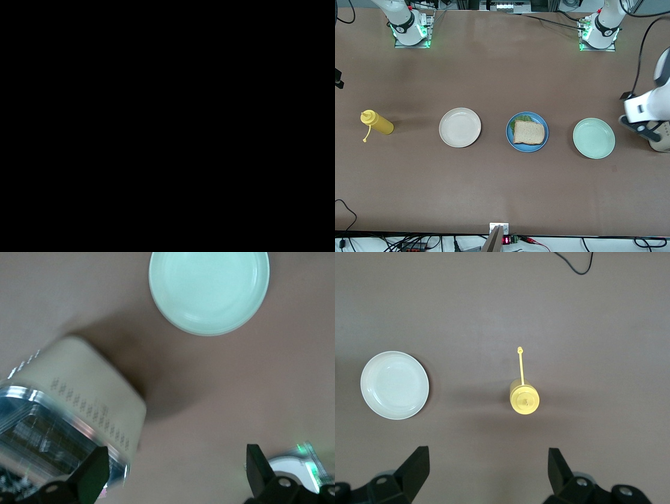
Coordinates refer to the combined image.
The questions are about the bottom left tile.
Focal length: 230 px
[request] How far does the arm still need to advance before the fingertips are even with the toaster at [67, 402]?
Options: 0.283m | 0.181m
[reply] 0.181m
[request] What planar nudge makes the fingers point straight at the pale mint-green plate at [209, 272]?
Options: right: 0.036m, down: 0.195m | left: 0.036m, up: 0.195m | left: 0.036m, down: 0.195m | right: 0.036m, up: 0.195m
[reply] right: 0.036m, up: 0.195m
[request] Along the gripper's pointing direction, how far is the fingertip plane from the pale mint-green plate at [209, 272]?
Options: 0.251m | 0.367m
[reply] 0.251m
[request] Is the toaster at [67, 402] left or right of the gripper, and by how much?
Options: right: 0.180m | left: 0.180m
[reply] left: 0.180m
